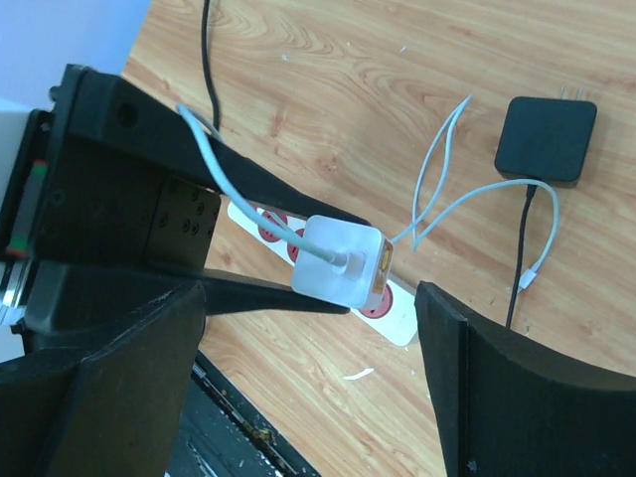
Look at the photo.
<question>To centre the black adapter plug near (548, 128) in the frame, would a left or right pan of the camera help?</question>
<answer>right</answer>
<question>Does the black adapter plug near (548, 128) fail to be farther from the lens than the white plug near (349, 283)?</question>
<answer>no</answer>
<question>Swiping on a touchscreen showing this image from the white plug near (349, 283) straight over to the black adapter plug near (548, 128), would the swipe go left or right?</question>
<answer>right</answer>
